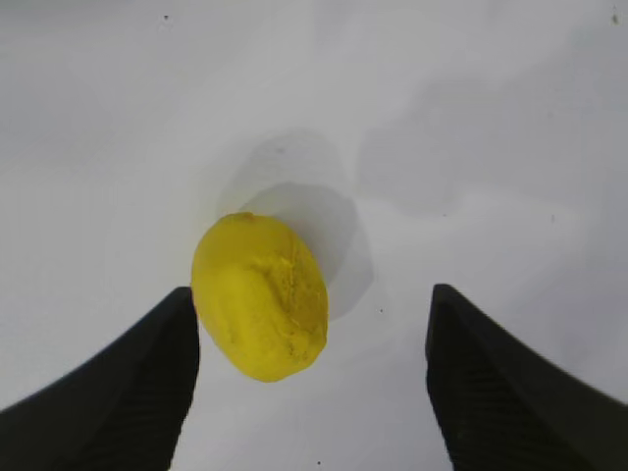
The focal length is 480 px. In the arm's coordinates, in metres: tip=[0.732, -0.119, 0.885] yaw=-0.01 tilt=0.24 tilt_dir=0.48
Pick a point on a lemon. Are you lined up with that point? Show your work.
Lemon: pixel (258, 285)
Spot straight below the gripper: (266, 220)
Offset right in the picture ≈ -0.007 m
Offset up in the picture ≈ -0.018 m
Picture right, in the arm's axes = (cos(yaw), sin(yaw)) = (cos(-0.01), sin(-0.01)) = (1.000, -0.010)
Picture up, in the arm's axes = (-sin(yaw), cos(yaw)) = (0.010, 1.000)
Move = offset right · picture right + offset up · picture up = -0.007 · (1.000, -0.010) + (-0.018) · (0.010, 1.000) = (-0.007, -0.018) m
Goal = tip + move = (0.732, -0.119) + (-0.007, -0.018) = (0.725, -0.137) m
Distance to move = √((-0.007)² + (-0.018)²) = 0.019 m
Lined up (within 0.02 m)? 0.019 < 0.02, so yes
